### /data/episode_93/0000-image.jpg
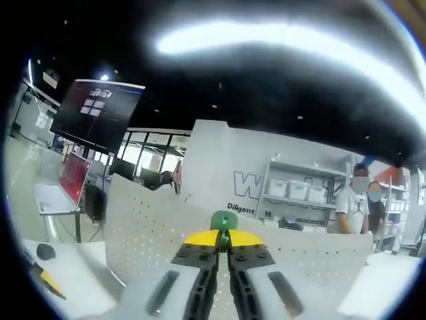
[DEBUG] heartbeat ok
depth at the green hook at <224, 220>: 0.12m
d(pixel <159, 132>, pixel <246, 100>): 3.10m
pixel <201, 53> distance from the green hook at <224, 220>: 2.18m
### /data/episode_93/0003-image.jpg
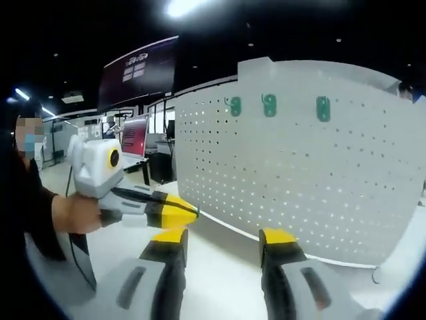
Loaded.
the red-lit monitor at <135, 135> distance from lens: 0.69m
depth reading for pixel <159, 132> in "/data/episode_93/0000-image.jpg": 4.17m
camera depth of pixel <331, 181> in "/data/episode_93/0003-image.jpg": 0.19m
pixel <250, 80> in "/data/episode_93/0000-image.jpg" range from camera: 1.82m
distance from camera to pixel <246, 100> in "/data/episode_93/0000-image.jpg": 2.24m
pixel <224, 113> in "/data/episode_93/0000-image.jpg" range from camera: 2.72m
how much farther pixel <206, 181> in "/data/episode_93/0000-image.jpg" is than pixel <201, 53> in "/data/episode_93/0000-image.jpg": 1.25m
